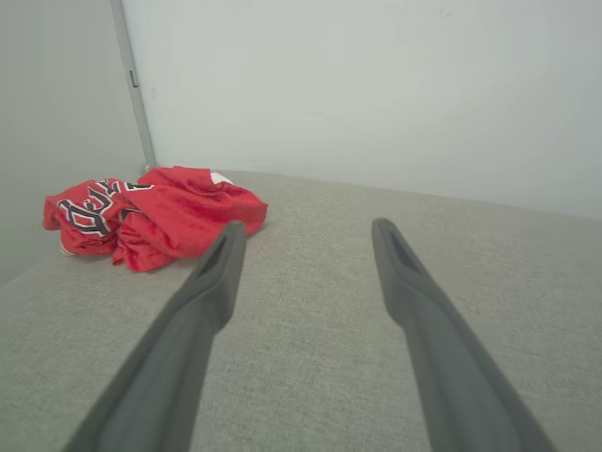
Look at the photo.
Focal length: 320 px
Q: Where would the grey vertical strip be in the camera's coordinate system (x right, y down, z forward)? Give x, y, z in cm.
A: (-43.2, -29.3, 71.4)
